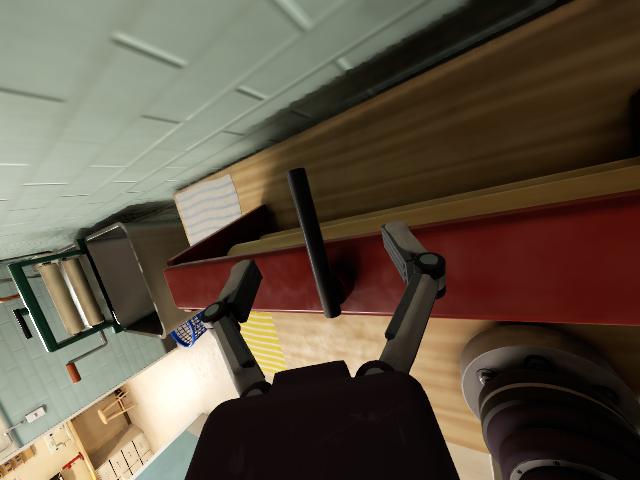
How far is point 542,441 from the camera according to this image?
208 millimetres

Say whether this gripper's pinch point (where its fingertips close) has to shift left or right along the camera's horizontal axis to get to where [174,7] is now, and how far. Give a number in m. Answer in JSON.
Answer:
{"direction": "left", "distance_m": 0.117}

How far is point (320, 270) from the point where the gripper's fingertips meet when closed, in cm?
6.3

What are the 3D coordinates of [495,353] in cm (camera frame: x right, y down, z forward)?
(23.1, 14.9, 29.5)

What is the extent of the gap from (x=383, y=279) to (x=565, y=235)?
0.119 m

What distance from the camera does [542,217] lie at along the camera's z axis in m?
0.141

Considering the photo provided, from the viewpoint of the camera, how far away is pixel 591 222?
13.0 centimetres

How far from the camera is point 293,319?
526mm

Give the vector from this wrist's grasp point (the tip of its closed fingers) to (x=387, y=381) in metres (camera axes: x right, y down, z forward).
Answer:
(0.016, 0.021, -0.079)

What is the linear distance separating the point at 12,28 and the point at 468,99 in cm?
50.5

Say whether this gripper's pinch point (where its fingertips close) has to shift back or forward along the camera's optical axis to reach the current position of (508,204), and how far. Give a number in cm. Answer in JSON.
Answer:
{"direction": "forward", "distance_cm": 9.8}

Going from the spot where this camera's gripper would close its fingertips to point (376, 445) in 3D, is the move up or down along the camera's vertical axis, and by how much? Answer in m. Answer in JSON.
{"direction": "down", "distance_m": 0.027}

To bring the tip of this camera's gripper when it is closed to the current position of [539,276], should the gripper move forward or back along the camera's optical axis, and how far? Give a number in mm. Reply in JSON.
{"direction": "forward", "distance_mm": 19}

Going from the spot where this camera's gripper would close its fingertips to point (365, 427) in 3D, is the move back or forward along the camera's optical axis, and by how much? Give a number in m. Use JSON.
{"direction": "back", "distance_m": 0.085}

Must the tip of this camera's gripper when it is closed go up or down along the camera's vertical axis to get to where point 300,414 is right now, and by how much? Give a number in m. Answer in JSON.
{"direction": "down", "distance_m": 0.027}

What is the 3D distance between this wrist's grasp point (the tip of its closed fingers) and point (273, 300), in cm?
17.0

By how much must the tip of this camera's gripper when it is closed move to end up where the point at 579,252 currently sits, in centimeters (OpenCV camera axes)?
(15.8, -0.3, 0.7)

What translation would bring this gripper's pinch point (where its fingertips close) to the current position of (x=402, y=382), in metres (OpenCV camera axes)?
(0.019, 0.021, -0.080)

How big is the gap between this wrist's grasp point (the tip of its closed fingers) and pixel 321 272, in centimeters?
6.4
